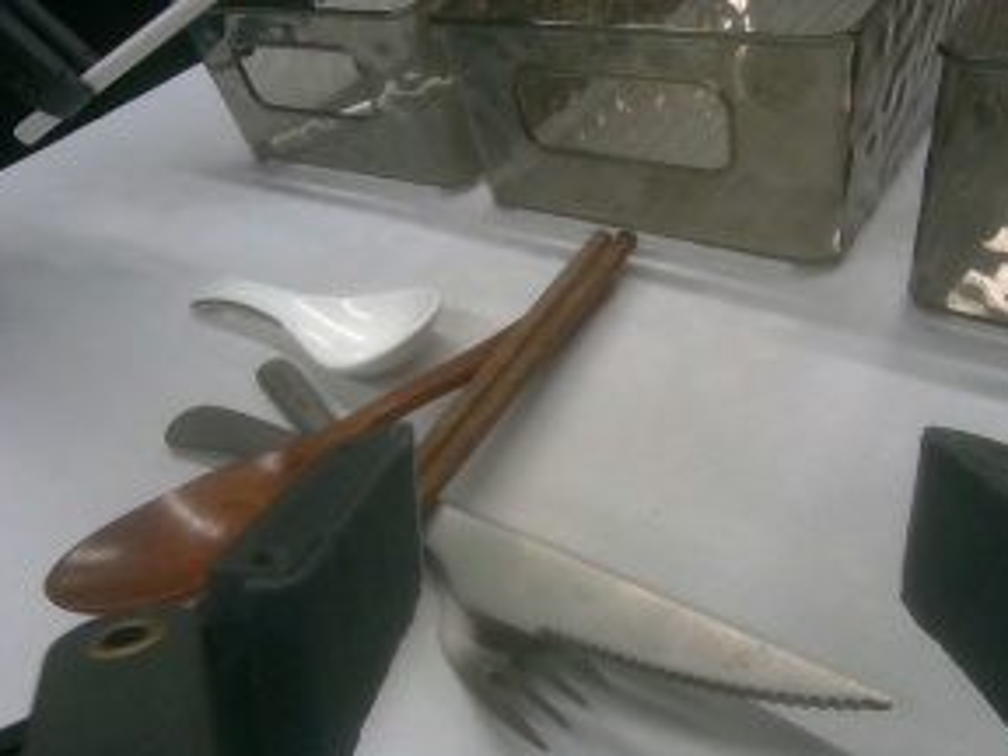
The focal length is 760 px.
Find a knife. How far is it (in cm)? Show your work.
Pixel: (642, 631)
Endpoints: (638, 665), (666, 600)
Apparent size = √((666 − 638)² + (665 − 600)²) = 71 px
Real size ≈ 1.5 cm
Distance from the camera = focal length × real size / apparent size = 760 × 1.5 / 71 = 16.1 cm
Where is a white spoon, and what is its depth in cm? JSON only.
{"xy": [327, 320], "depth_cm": 26.6}
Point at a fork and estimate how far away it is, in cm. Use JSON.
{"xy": [509, 673], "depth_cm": 17.2}
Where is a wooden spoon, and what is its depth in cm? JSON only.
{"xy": [183, 516], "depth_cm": 19.0}
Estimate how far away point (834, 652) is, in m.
0.166
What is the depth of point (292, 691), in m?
0.067
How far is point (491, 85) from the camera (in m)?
0.273
